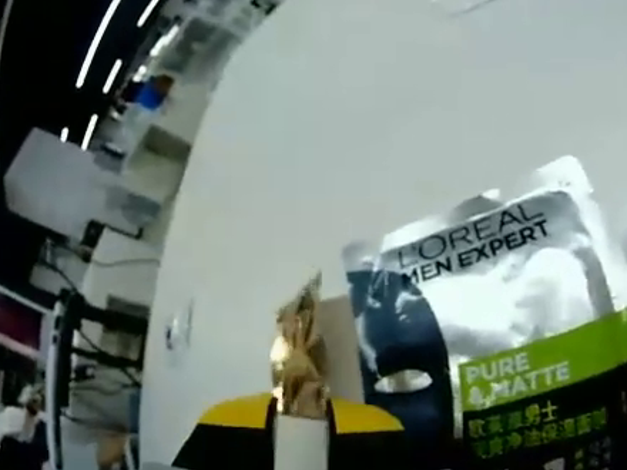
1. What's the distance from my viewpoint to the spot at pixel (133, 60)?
360.1 centimetres
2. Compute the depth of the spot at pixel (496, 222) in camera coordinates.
10.6 centimetres
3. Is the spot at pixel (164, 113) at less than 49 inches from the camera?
no
